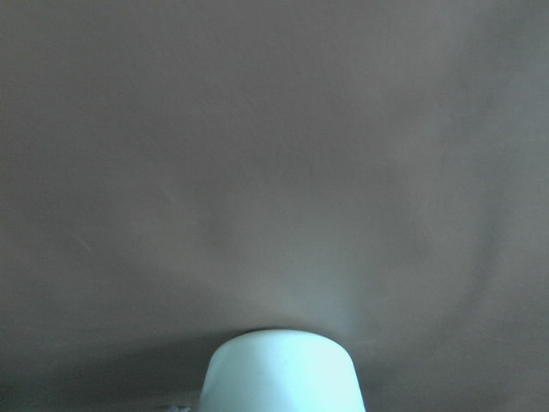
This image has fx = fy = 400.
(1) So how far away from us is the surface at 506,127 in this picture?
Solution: 0.083 metres
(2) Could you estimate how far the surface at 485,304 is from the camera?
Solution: 0.133 metres
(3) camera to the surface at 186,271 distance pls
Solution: 0.124 metres
